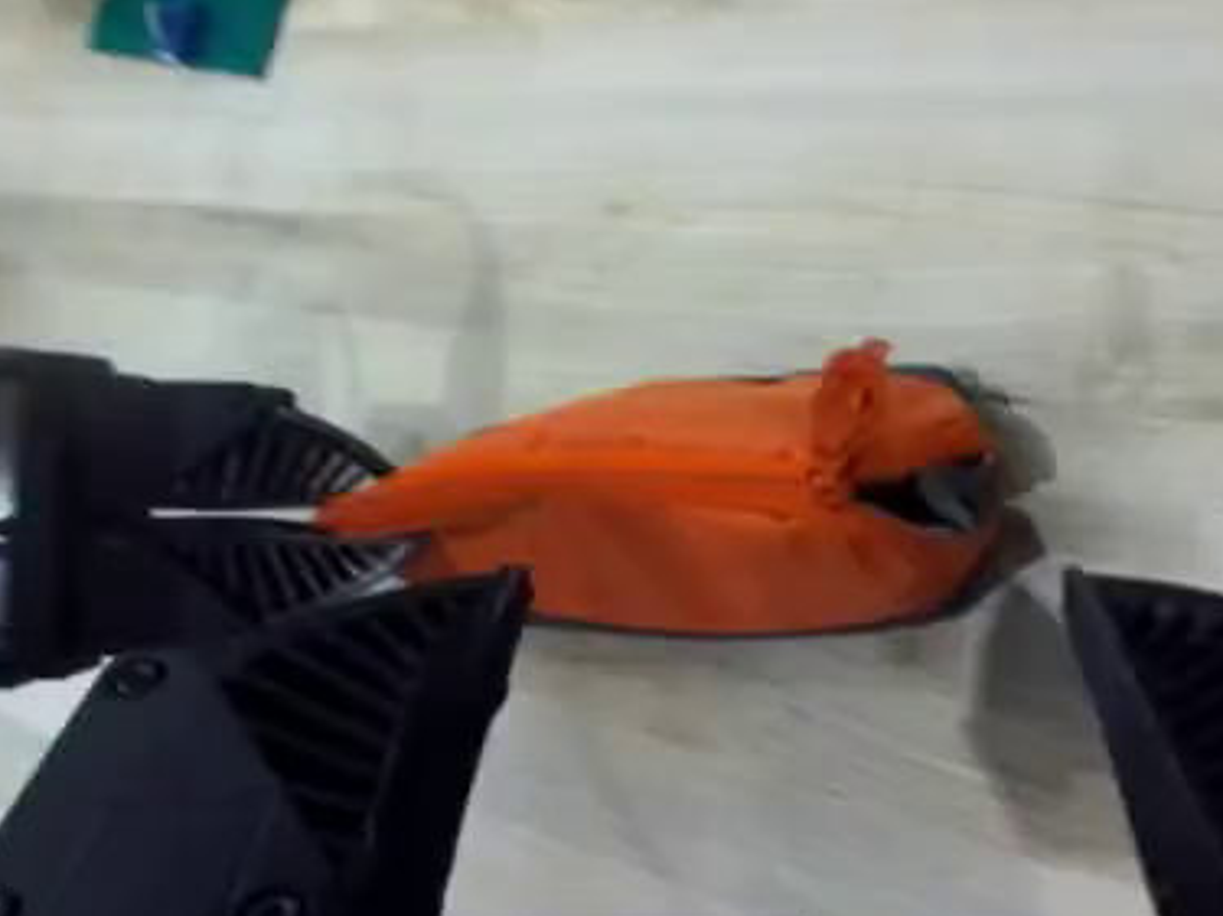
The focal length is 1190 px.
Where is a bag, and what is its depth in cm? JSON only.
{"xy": [715, 506], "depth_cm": 33.9}
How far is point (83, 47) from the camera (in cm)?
68.8
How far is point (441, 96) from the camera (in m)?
0.532
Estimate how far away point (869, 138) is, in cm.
42.1
